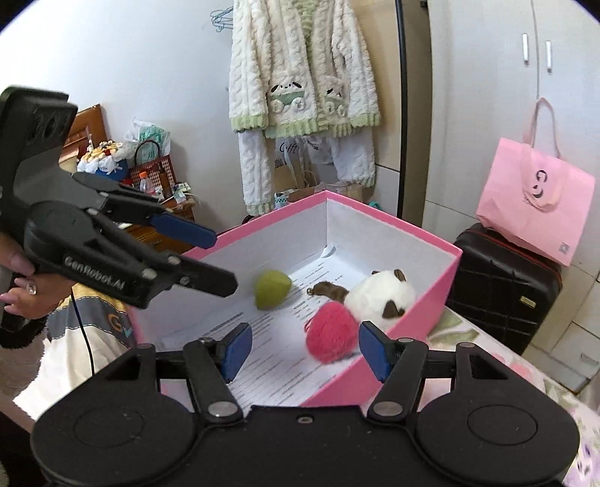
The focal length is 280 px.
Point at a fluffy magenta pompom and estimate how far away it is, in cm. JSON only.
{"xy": [332, 332], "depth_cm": 27.1}
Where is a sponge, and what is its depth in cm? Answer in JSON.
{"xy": [272, 288], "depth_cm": 34.0}
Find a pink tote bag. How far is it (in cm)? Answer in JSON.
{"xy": [536, 198], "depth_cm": 52.2}
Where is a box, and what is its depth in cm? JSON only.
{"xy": [328, 235], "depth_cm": 41.5}
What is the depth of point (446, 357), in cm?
8.5
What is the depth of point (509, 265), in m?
0.590
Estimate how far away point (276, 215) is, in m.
0.338
